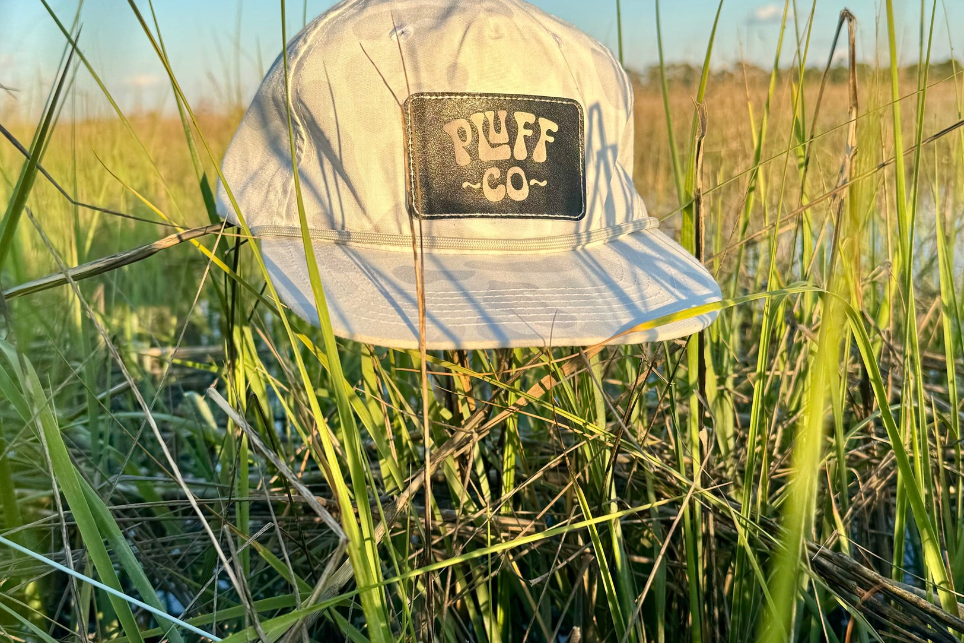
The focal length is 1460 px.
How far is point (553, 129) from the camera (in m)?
0.61
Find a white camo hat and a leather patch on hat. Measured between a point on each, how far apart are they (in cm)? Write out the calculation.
White camo hat: pixel (458, 176), depth ≈ 59.4 cm
Leather patch on hat: pixel (494, 156), depth ≈ 59.8 cm
Gap in the image plane ≈ 1.7 cm
Depth gap = 59.8 - 59.4 = 0.4 cm
Straight-line distance = √(gap in the image plane² + depth gap²) = √(1.7² + 0.4²) = 1.7 cm
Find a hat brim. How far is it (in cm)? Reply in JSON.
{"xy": [505, 293], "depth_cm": 57.2}
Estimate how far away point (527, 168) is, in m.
0.60
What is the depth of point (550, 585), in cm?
63.5
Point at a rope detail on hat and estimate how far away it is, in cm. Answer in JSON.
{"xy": [460, 243], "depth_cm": 59.6}
